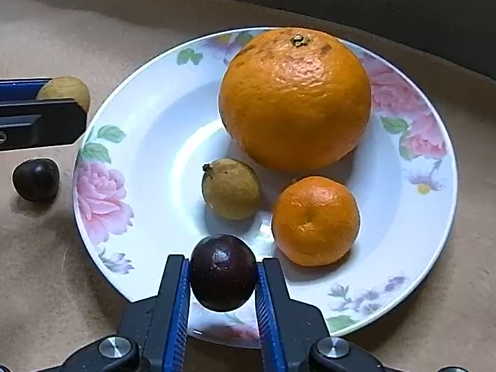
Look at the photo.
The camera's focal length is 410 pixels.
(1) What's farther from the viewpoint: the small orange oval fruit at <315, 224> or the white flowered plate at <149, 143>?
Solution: the white flowered plate
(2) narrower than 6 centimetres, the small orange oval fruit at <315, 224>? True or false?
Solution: true
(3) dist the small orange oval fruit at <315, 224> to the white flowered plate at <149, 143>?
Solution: 10.0 centimetres
